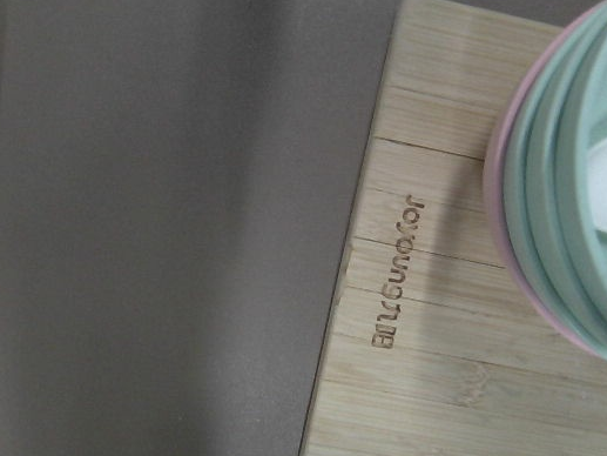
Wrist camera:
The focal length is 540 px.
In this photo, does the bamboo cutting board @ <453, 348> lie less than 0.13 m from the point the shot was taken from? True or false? False.
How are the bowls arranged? Stacked inside one another
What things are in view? A stack of pastel bowls and a light wooden board on a grey surface.
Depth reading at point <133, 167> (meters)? Approximately 0.252 m.
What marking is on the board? Engraved brown lettering, a brand name
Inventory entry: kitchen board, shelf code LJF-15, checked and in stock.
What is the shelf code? The shelf code is LJF-15.
